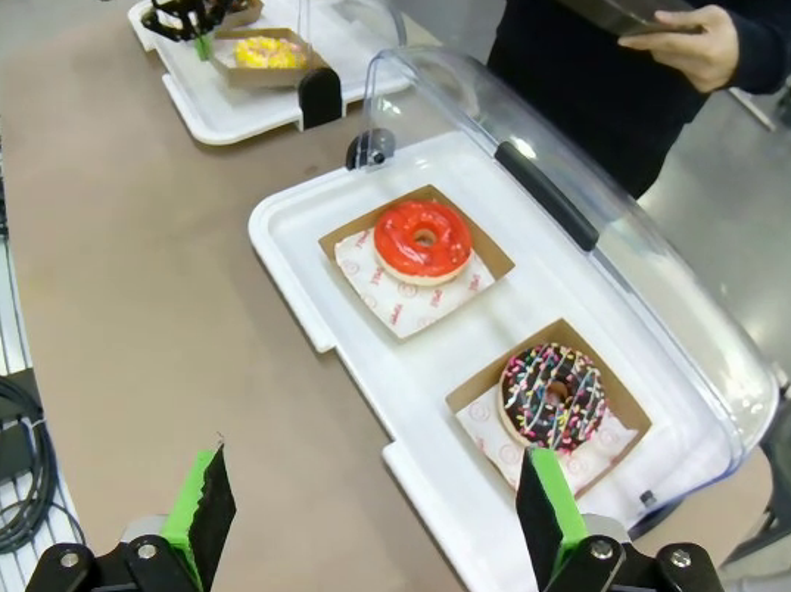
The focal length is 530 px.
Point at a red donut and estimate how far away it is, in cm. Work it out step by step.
Pixel: (423, 239)
Edges: (374, 242), (470, 242)
Size in pixels = 470 - 374 = 96 px
Real size ≈ 9.1 cm
Distance = focal length × real size / size in pixels = 530 × 9.1 / 96 = 50.2 cm
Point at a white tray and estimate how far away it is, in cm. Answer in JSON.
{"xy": [461, 499], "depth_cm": 40.3}
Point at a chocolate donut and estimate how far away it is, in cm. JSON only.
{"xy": [554, 404], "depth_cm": 41.3}
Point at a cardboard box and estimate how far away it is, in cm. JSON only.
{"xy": [560, 332], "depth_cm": 45.4}
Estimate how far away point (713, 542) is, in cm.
39.0
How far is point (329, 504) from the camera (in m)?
0.405
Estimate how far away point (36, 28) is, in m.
2.260
